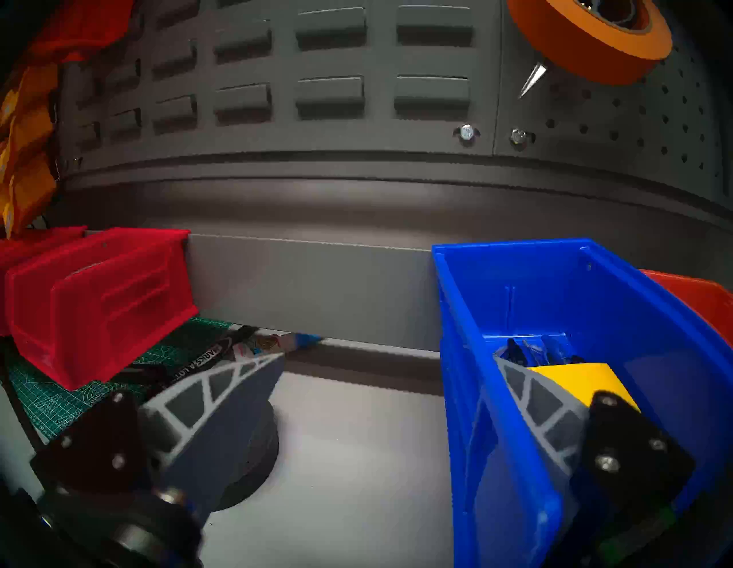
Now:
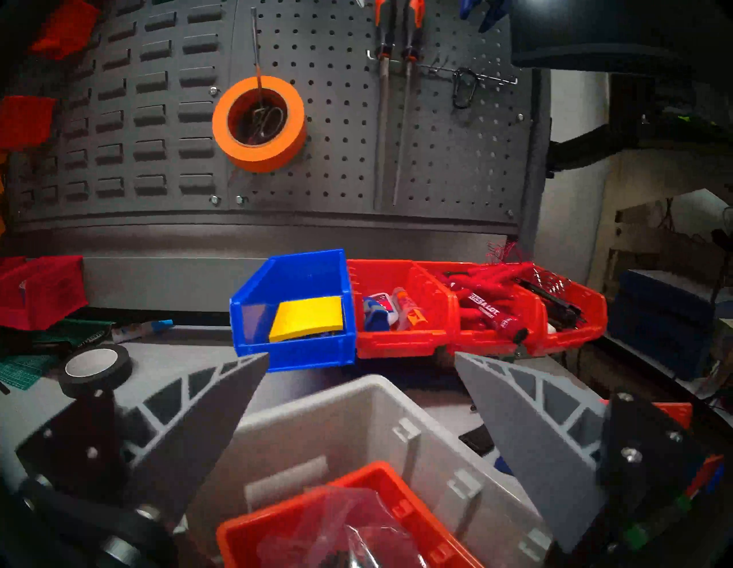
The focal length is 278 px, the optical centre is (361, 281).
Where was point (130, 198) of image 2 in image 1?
[284, 125]
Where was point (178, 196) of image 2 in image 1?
[388, 121]
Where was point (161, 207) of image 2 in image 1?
[349, 143]
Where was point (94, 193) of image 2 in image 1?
[210, 116]
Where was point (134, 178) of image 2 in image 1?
[295, 83]
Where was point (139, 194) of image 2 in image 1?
[304, 116]
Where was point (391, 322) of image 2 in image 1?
out of view
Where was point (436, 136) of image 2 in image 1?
out of view
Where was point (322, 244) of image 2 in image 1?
[580, 232]
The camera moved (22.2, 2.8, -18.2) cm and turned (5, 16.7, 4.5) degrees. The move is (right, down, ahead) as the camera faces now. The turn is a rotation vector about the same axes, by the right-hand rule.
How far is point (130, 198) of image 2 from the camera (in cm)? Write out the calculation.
Match in image 1: (284, 125)
Lens distortion: too large to triangulate
Estimated depth ≈ 37.0 cm
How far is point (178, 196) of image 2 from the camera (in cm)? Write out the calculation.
Match in image 1: (388, 121)
Lens distortion: too large to triangulate
Estimated depth ≈ 38.0 cm
